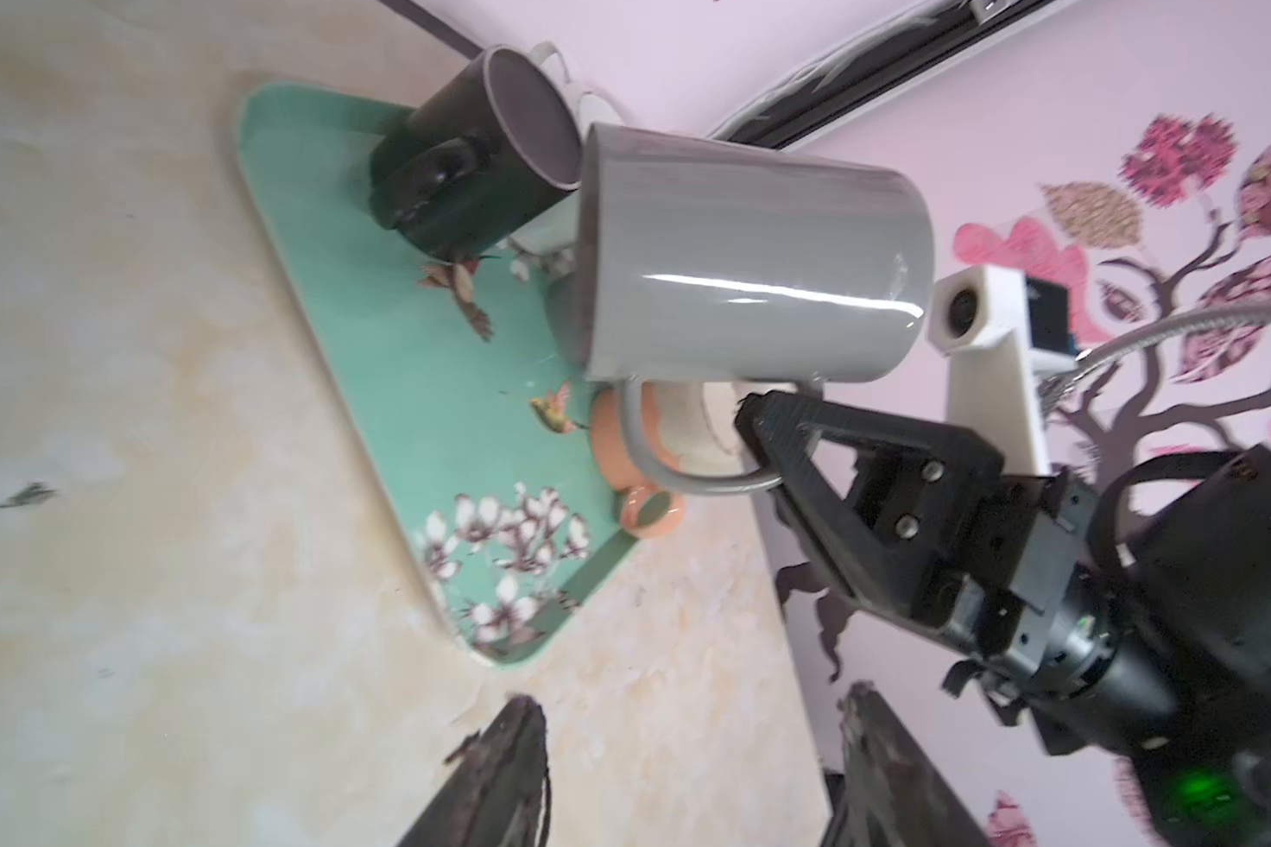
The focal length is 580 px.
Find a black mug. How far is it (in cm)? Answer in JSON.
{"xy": [478, 148], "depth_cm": 29.5}
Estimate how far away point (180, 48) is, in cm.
26.6
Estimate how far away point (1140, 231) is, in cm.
56.9
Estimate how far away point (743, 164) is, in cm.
18.6
